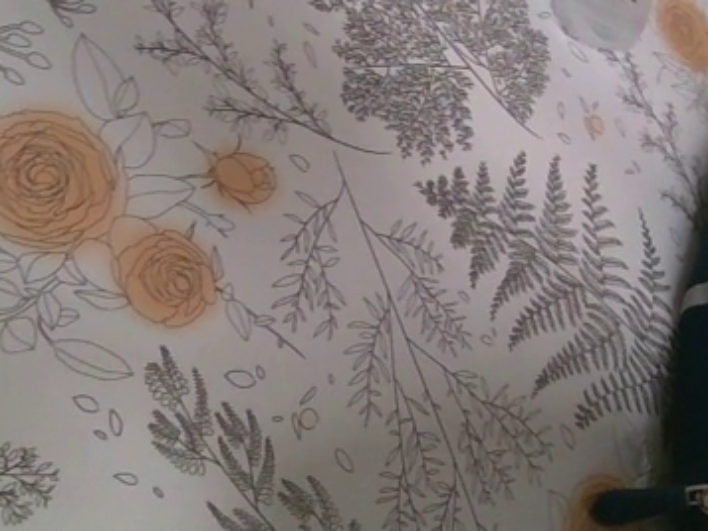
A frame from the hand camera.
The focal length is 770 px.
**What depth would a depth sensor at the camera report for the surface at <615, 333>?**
Depth: 0.295 metres.

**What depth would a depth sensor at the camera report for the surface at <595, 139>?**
Depth: 0.316 metres.

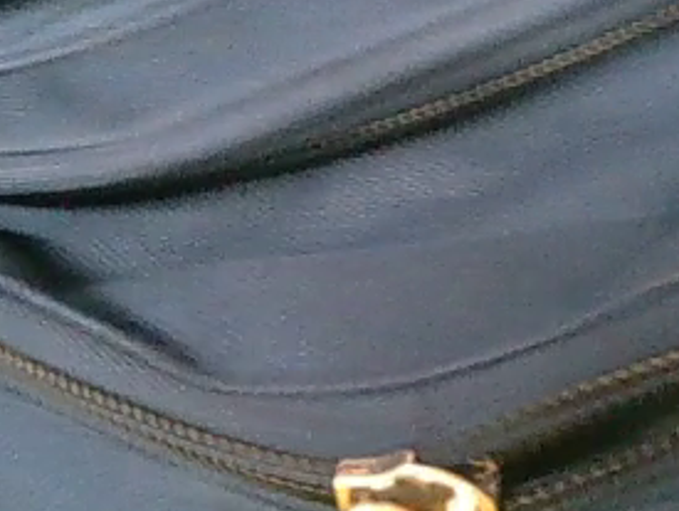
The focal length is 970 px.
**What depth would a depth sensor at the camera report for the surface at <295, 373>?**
Depth: 0.107 metres.

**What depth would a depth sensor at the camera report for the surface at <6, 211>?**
Depth: 0.125 metres.

